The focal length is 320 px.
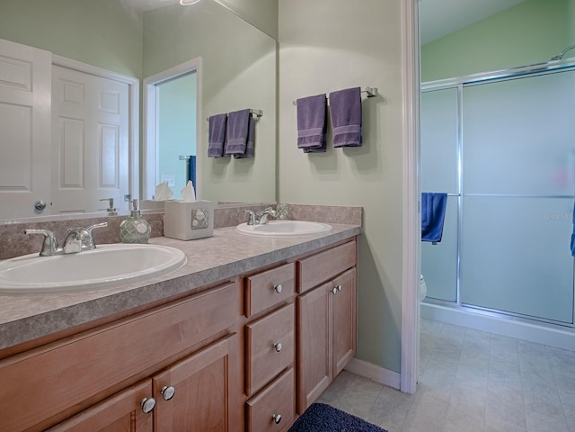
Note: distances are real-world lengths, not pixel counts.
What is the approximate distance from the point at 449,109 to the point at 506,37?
770 mm

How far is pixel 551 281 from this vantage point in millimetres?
2443

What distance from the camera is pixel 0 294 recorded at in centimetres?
63

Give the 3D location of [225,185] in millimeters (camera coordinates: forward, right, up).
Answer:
(1879, -362, 177)

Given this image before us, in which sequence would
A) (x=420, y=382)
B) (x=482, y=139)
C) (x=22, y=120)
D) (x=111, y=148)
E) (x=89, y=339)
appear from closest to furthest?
(x=89, y=339) → (x=22, y=120) → (x=111, y=148) → (x=420, y=382) → (x=482, y=139)

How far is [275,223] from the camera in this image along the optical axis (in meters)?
1.84

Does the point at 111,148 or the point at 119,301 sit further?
the point at 111,148

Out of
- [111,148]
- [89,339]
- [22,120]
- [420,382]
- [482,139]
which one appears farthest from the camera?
[482,139]

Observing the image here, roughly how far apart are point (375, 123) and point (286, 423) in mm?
1471

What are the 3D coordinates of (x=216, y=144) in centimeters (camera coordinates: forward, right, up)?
(183, -41, 41)

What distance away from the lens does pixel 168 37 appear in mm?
1479

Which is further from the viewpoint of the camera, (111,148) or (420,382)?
(420,382)

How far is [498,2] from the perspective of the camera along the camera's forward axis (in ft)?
8.56

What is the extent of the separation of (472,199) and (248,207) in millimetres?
2009

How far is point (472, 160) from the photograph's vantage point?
2748 mm

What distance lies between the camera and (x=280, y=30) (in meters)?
2.13

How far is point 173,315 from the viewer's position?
78 centimetres

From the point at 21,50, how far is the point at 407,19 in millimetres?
1630

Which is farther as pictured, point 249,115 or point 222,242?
point 249,115

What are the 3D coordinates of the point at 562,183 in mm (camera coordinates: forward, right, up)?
(2396, 2066, 246)

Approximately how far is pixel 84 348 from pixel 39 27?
1.06 meters

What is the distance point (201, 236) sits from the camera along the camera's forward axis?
1.37 m

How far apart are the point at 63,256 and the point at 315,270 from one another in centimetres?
90
